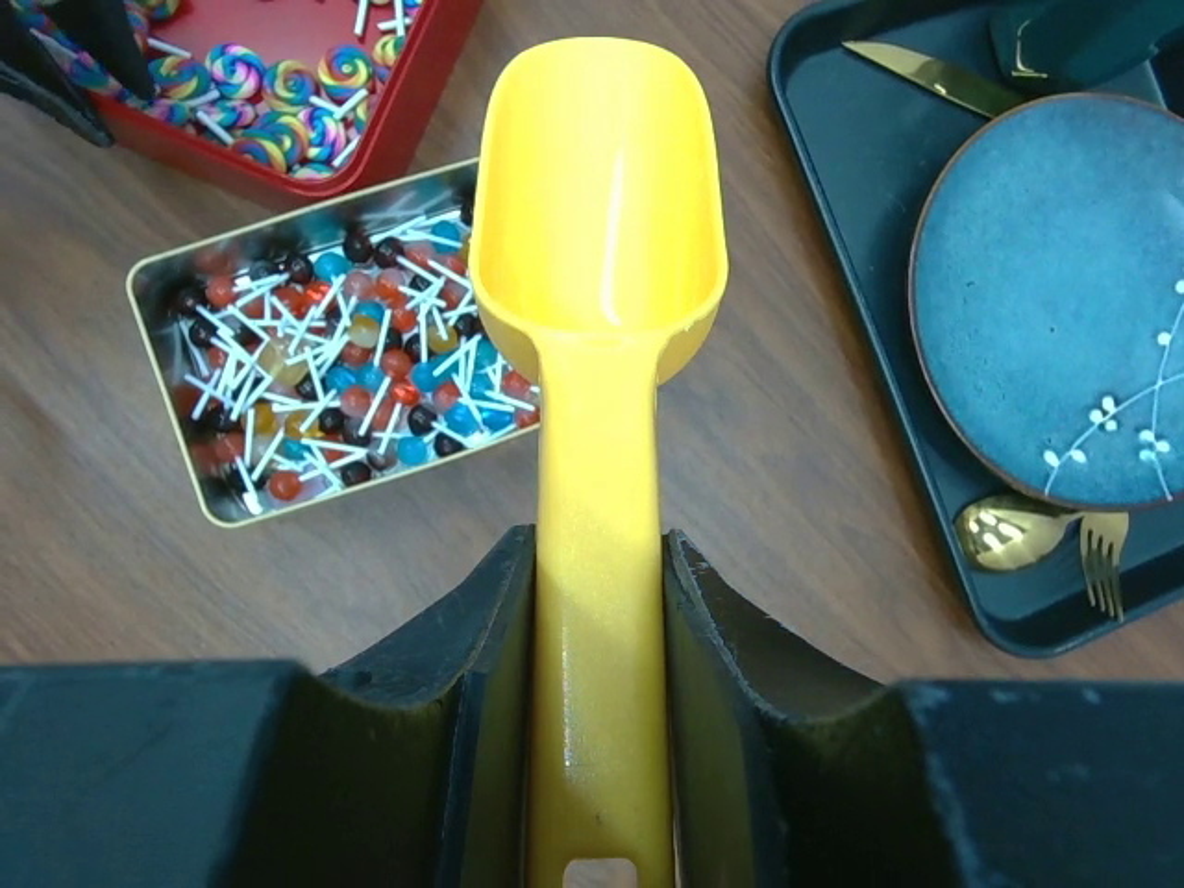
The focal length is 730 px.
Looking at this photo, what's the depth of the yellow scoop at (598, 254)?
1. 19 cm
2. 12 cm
1

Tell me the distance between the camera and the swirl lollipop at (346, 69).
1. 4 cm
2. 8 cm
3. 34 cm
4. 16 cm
3

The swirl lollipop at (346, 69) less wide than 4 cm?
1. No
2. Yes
2

